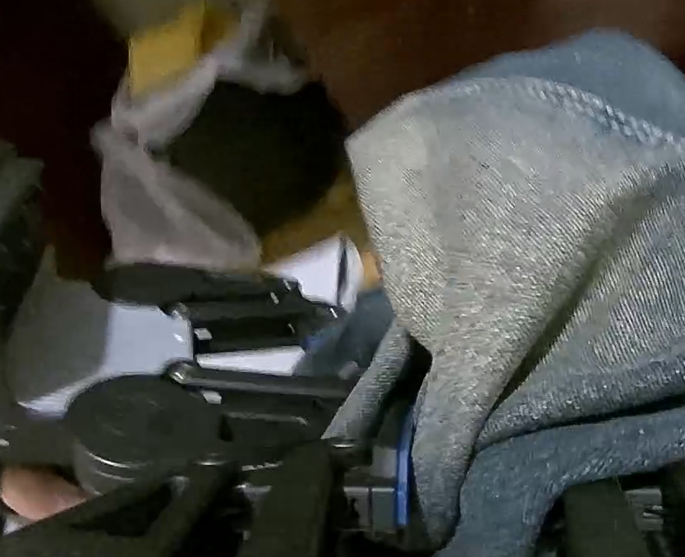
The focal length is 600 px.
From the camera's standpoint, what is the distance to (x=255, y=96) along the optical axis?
24.81 inches

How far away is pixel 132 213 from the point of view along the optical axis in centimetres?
72.7

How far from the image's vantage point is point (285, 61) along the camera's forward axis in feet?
2.050

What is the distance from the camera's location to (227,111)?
2.069 feet

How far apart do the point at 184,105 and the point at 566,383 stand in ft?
1.971

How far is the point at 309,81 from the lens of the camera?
63.8 cm

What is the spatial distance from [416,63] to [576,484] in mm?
420

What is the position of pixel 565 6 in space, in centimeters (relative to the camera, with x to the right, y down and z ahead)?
(15.8, -20.2, 39.9)

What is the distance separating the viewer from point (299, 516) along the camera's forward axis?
0.073 metres

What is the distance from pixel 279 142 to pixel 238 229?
0.411ft

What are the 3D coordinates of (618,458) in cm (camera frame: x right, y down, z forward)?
(3.8, 2.6, 7.8)

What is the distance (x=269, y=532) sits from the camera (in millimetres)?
70

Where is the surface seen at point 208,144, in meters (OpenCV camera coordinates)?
(-0.151, -0.146, 0.657)

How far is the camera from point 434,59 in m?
0.445

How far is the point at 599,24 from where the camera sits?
407 millimetres

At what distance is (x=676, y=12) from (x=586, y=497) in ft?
1.483
